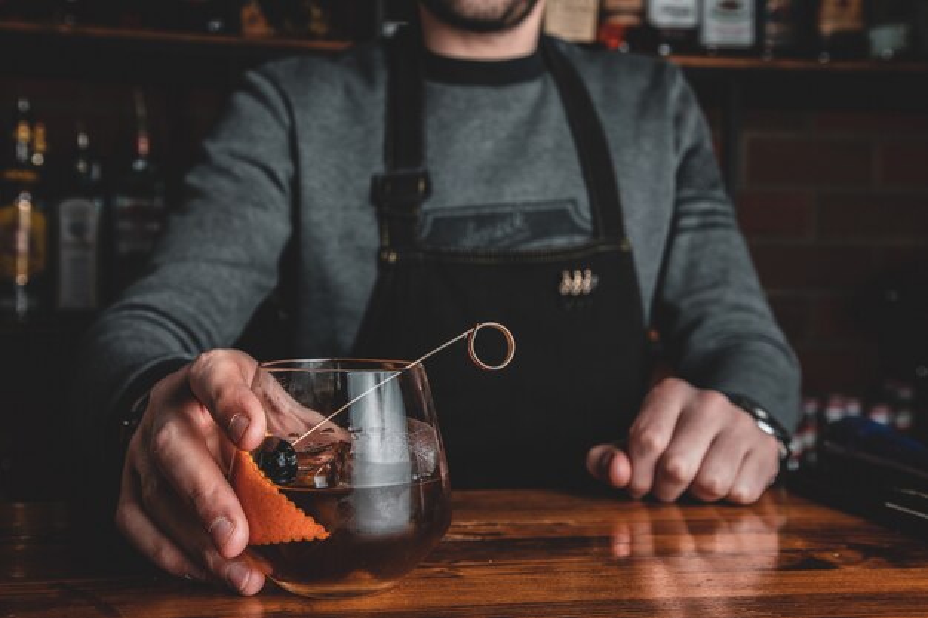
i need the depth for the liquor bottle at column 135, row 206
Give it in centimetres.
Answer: 225.7 centimetres
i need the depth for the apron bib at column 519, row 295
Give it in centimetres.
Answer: 176.4 centimetres
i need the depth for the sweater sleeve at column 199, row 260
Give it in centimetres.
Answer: 167.6 centimetres
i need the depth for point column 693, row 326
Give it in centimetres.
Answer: 185.7 centimetres
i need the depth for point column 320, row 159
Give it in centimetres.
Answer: 181.9 centimetres
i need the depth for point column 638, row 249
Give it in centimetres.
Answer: 188.5 centimetres
